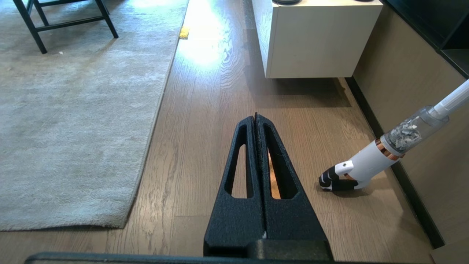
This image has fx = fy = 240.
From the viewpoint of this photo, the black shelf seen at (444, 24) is 658 millimeters away.
